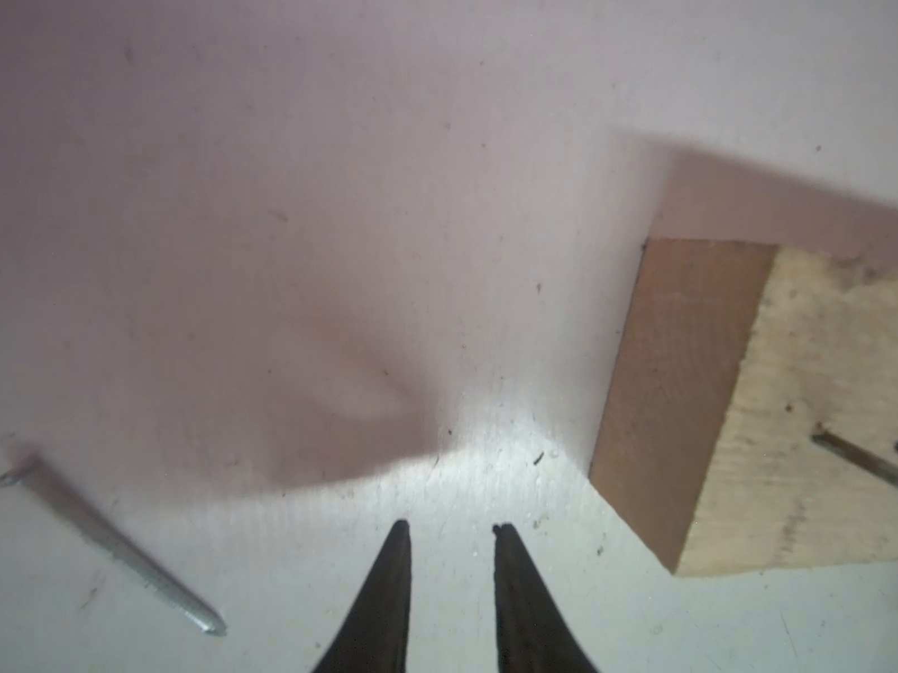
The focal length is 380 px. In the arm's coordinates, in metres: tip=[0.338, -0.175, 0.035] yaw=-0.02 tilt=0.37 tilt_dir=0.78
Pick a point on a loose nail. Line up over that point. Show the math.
Loose nail: pixel (108, 548)
Spot straight below the gripper: (429, 487)
Offset right in the picture ≈ -0.086 m
Offset up in the picture ≈ -0.003 m
Picture right, in the arm's axes = (cos(yaw), sin(yaw)) = (cos(-0.02), sin(-0.02)) = (1.000, -0.020)
Picture up, in the arm's axes = (-sin(yaw), cos(yaw)) = (0.020, 1.000)
Move = offset right · picture right + offset up · picture up = -0.086 · (1.000, -0.020) + (-0.003) · (0.020, 1.000) = (-0.086, -0.001) m
Goal = tip + move = (0.338, -0.175) + (-0.086, -0.001) = (0.252, -0.176) m
Length of the move = √((-0.086)² + (-0.001)²) = 0.086 m
Lined up to begin with (within 0.02 m)? 0.086 ≥ 0.02, so no
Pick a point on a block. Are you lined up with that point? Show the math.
Block: pixel (784, 437)
Spot straight below the gripper: (429, 487)
Offset right in the picture ≈ 0.082 m
Offset up in the picture ≈ 0.026 m
Picture right, in the arm's axes = (cos(yaw), sin(yaw)) = (cos(-0.02), sin(-0.02)) = (1.000, -0.020)
Picture up, in the arm's axes = (-sin(yaw), cos(yaw)) = (0.020, 1.000)
Move = offset right · picture right + offset up · picture up = 0.082 · (1.000, -0.020) + 0.026 · (0.020, 1.000) = (0.083, 0.024) m
Goal = tip + move = (0.338, -0.175) + (0.083, 0.024) = (0.421, -0.151) m
Length of the move = √(0.083² + 0.024²) = 0.086 m
Lined up (within 0.02 m)? 0.086 ≥ 0.02, so no
